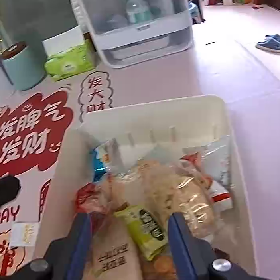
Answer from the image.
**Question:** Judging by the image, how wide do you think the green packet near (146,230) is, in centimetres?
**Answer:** 3.5 centimetres

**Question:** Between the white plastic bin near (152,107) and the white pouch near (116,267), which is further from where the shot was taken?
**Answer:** the white plastic bin

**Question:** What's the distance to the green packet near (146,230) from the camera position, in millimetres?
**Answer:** 272 millimetres

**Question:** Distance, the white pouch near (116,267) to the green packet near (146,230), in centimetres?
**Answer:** 5.6 centimetres

